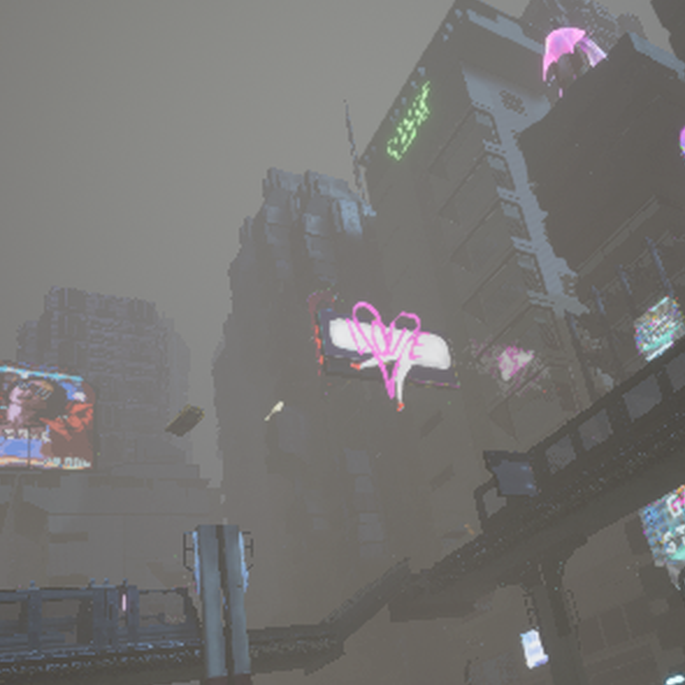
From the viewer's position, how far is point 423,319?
79305mm

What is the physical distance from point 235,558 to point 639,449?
22.0 metres

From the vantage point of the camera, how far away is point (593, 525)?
125ft

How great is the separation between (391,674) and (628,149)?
5576 centimetres

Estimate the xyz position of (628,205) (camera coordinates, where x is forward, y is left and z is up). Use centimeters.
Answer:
(4962, -1974, 920)

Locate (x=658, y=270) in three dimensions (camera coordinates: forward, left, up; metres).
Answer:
(42.99, -19.17, 4.25)

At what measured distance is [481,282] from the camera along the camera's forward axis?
70420 millimetres

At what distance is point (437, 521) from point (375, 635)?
48.1ft

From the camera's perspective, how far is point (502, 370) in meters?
66.4

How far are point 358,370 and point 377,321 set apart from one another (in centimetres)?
596

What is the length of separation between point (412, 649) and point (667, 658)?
3353 centimetres

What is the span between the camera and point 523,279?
65.5m

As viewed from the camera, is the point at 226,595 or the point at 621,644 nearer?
the point at 226,595

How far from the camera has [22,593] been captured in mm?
36558

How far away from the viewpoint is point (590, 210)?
5150cm

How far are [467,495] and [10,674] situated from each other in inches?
1669

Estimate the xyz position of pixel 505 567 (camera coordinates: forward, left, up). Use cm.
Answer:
(4292, -1004, -1378)

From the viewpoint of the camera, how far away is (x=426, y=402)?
7656cm

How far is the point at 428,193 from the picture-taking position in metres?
82.0
